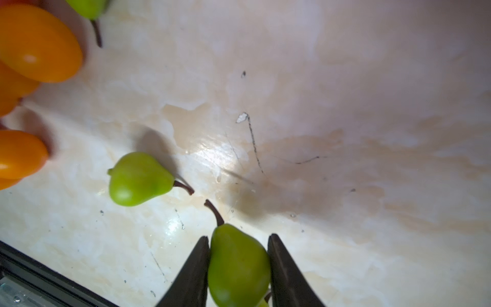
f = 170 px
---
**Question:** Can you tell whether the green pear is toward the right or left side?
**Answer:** Left

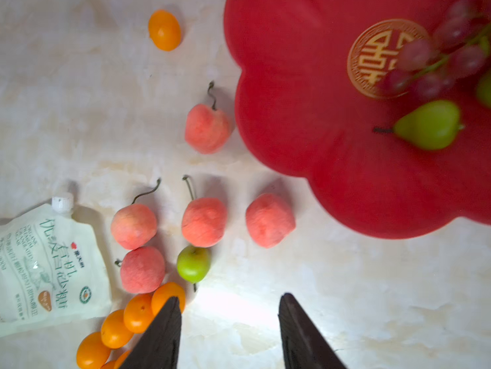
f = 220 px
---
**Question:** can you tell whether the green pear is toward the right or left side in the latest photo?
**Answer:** Right

